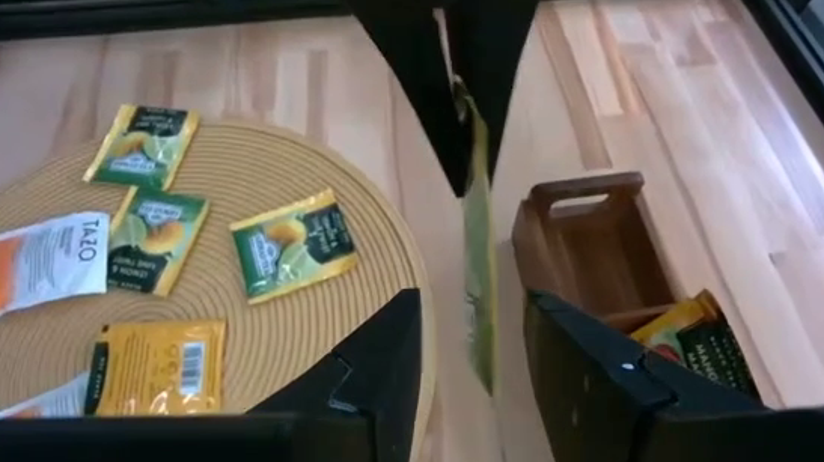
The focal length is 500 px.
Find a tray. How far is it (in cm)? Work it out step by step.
Position in the image: (597, 250)
Edges: (520, 275), (650, 238)
Apparent size = √((650 − 520)² + (275 − 238)²) = 135 px
Physical size ≈ 8.3 cm
Distance = focal length × physical size / apparent size = 500 × 8.3 / 135 = 30.7 cm
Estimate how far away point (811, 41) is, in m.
0.424
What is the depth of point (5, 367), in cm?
30.1
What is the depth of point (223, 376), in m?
0.299
